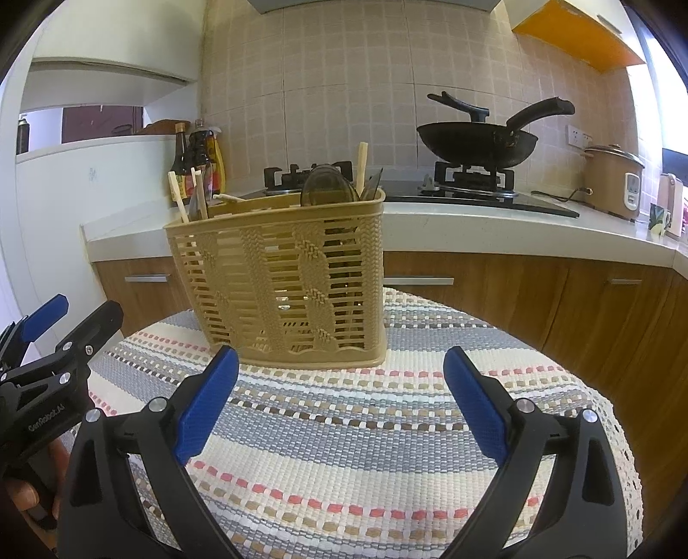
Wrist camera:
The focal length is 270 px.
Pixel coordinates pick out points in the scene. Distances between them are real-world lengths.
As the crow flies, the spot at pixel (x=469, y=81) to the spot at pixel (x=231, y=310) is 1.009m.
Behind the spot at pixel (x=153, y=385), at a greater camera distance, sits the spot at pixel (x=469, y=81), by 0.446m.
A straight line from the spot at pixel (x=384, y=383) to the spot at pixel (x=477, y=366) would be 0.090m long.
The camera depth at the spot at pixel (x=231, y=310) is 0.220m.
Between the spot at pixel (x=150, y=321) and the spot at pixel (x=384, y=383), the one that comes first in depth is the spot at pixel (x=384, y=383).
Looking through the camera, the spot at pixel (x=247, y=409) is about 0.196m away.
